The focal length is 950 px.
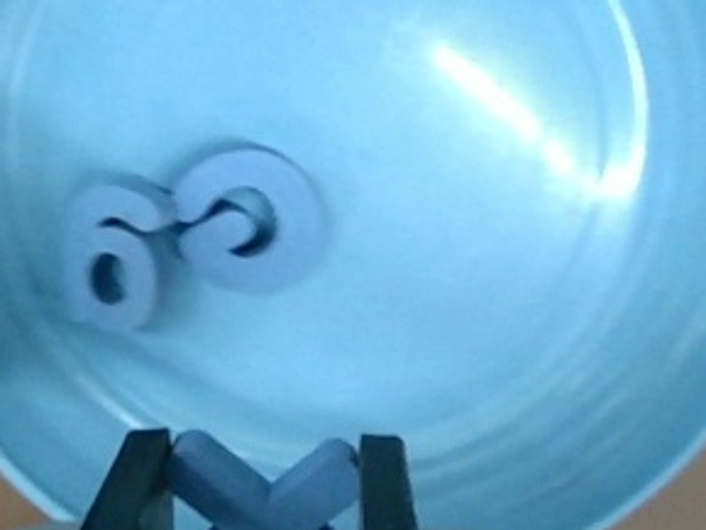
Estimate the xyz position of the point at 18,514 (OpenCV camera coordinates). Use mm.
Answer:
(-81, 60, 234)

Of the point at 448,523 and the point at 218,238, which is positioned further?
the point at 448,523

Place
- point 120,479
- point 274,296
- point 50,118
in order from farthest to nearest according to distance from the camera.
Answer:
1. point 274,296
2. point 50,118
3. point 120,479

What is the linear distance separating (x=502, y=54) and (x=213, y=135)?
2.67 inches

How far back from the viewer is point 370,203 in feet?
0.72

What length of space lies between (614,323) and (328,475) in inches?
4.02

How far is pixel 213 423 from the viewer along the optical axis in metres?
0.23

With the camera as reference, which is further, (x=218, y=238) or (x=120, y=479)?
(x=218, y=238)

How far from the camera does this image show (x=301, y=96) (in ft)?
0.69

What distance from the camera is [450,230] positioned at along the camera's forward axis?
0.732ft

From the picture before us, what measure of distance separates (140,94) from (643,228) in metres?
0.12

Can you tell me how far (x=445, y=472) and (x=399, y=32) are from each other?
0.10 meters

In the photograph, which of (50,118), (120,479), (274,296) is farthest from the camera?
(274,296)

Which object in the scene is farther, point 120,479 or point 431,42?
point 431,42

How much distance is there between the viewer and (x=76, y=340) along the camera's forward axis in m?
0.21

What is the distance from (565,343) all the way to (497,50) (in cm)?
7.3

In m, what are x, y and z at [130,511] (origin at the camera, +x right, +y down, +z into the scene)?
(-0.031, 0.034, 0.137)

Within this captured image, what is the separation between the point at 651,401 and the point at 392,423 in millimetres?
61

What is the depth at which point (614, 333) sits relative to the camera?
0.759 ft

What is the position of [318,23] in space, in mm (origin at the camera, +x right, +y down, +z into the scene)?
(-8, -54, 205)

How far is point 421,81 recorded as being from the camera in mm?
212

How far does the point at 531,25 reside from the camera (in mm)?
211

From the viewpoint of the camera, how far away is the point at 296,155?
214 mm
